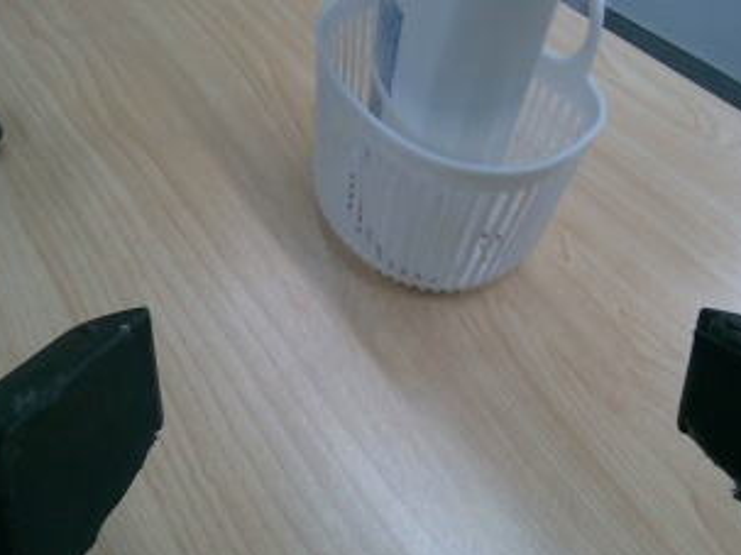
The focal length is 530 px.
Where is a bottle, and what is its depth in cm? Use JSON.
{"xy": [465, 62], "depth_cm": 17.6}
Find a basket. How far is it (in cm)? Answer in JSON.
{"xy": [458, 184], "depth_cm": 19.1}
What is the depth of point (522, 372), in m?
0.244
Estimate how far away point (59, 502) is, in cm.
6.2
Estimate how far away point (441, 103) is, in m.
0.190
